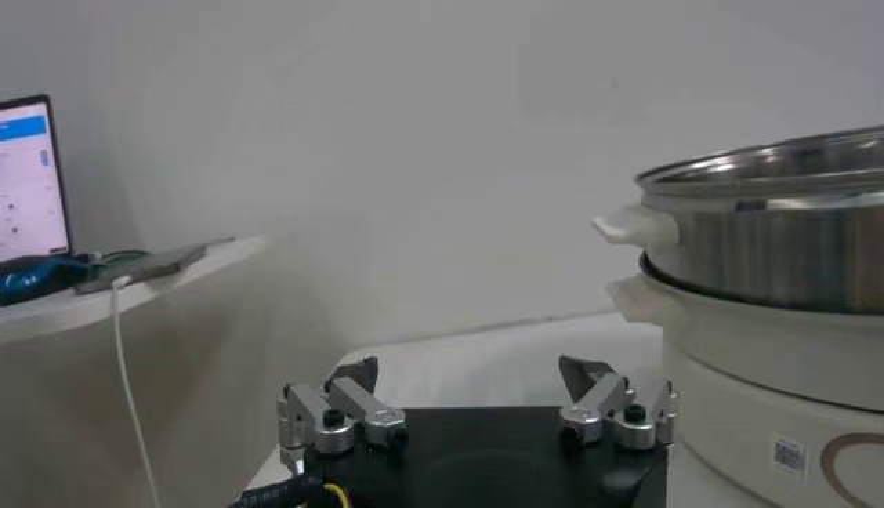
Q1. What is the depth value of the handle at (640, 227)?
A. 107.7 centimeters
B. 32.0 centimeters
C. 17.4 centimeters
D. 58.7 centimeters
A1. B

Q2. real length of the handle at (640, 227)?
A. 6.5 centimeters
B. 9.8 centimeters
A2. A

